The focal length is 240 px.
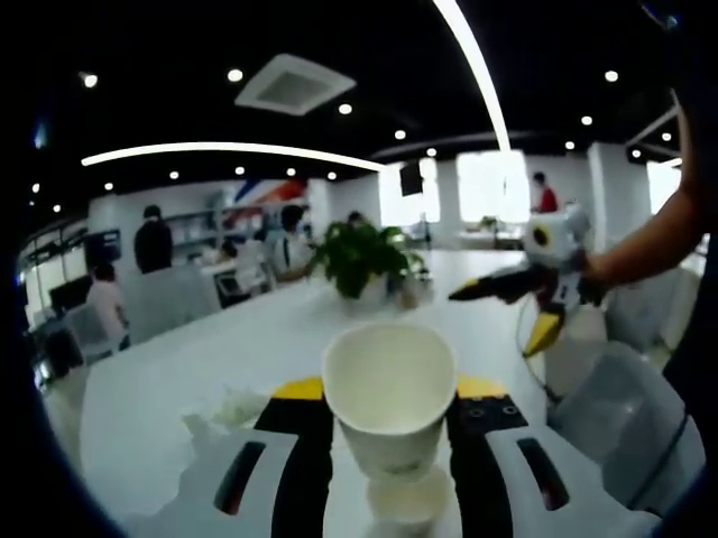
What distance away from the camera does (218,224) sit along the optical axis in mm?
4137

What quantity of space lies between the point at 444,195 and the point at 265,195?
14.618 ft

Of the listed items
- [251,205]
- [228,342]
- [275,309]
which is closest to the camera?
[228,342]

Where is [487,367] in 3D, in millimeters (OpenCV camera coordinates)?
(212, 187, 430)

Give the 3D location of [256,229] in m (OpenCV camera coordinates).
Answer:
(-2.952, -1.073, 4.962)

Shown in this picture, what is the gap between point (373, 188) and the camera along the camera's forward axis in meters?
6.441

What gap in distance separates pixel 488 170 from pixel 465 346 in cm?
552.9

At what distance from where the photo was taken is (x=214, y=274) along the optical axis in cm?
229.6

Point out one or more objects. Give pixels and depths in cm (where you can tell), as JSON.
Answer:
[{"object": "white paper cup", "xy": [389, 387]}, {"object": "white table", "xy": [224, 370], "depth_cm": 46.5}]

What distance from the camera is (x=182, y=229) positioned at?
342.6cm

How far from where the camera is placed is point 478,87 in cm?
240.2

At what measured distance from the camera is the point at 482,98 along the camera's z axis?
2696 mm

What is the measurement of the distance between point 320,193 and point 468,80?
5.372 m

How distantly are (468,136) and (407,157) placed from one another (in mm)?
2093

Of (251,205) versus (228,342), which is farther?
(251,205)

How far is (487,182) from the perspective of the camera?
4.921 meters

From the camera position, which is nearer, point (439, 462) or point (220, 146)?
point (439, 462)

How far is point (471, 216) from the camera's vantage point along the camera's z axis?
5.329 meters
